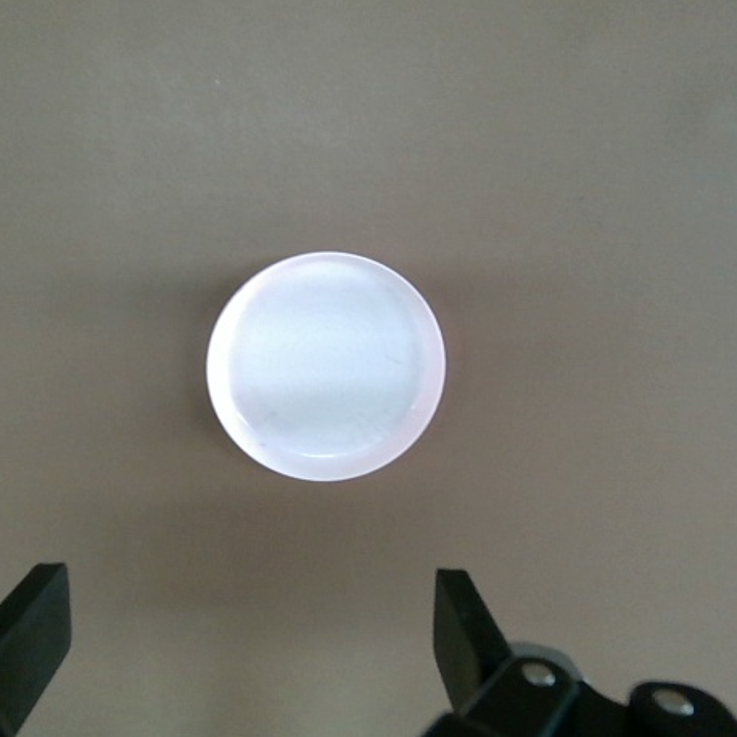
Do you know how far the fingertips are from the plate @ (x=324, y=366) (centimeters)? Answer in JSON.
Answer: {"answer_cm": 34.3}
